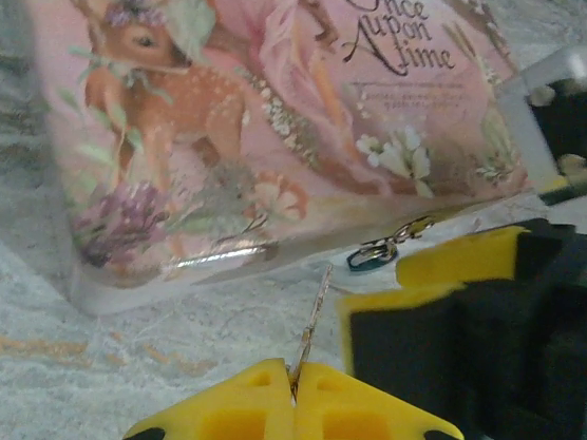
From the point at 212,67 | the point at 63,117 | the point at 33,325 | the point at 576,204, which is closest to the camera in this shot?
the point at 63,117

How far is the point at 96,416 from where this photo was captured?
0.155 m

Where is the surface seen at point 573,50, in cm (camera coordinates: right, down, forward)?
(7.3, -4.4, 10.9)

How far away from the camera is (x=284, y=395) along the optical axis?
0.073m

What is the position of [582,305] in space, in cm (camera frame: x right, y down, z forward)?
(8.0, 2.4, 11.4)

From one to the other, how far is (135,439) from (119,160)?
6.9 centimetres

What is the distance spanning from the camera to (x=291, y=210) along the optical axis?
129 millimetres

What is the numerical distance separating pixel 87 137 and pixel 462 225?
0.268 metres

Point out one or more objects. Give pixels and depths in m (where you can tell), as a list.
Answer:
- tiny blue-green padlock (373, 255)
- thin key (315, 314)
- box (262, 115): 0.135 m

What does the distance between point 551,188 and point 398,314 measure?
0.188ft

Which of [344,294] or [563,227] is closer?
[563,227]

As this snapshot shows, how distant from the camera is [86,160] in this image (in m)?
0.102

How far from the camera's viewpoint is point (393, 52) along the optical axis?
0.184 m

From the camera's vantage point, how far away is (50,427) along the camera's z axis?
0.147m

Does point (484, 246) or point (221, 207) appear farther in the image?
point (484, 246)

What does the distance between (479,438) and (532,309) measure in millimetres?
44

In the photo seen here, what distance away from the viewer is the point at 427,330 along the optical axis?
0.120 meters

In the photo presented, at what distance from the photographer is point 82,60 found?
0.361 feet
